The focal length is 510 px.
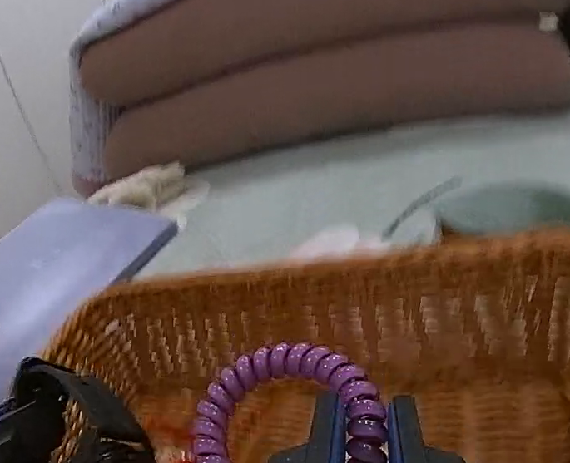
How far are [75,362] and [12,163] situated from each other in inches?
46.29

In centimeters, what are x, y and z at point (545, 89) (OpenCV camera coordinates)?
(25.8, -15.1, 45.7)

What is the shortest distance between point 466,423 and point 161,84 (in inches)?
21.88

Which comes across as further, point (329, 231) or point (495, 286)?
point (329, 231)

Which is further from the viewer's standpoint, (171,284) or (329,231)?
(329,231)

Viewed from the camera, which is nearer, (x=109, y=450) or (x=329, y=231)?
(x=109, y=450)

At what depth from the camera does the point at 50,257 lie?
1.507 ft

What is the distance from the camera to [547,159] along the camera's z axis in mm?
383

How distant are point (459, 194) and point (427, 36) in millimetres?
213

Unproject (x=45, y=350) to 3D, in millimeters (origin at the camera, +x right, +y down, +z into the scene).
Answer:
(-133, 61, 253)

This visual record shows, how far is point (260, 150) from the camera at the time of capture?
2.039ft

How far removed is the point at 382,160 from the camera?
484 mm

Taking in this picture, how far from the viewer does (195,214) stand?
523mm

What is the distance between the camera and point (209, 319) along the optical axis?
258mm

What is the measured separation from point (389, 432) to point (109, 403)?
0.086m

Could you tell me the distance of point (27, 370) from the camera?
6.15 inches

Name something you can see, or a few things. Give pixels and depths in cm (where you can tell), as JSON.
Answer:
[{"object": "watch", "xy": [92, 447], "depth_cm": 12.9}, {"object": "purple spiral hair tie", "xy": [277, 369]}]

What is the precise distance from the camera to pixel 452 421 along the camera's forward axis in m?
0.192
